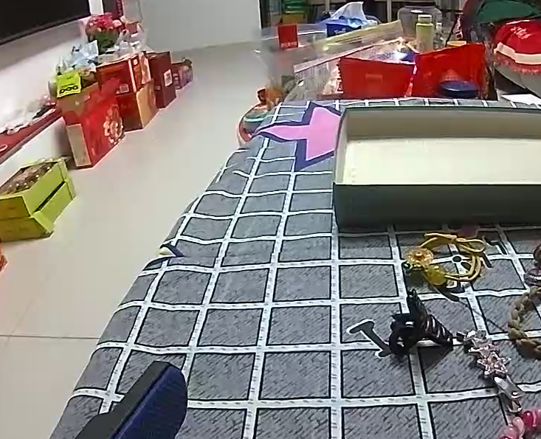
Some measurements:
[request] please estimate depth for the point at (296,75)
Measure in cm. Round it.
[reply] 99 centimetres
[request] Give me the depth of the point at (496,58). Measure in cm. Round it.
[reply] 237 centimetres
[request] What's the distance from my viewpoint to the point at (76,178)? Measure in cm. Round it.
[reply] 210 centimetres
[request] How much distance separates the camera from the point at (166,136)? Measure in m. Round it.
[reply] 2.44 metres
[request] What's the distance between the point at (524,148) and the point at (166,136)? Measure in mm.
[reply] 2201 millimetres
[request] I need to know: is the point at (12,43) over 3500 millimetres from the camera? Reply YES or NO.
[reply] NO
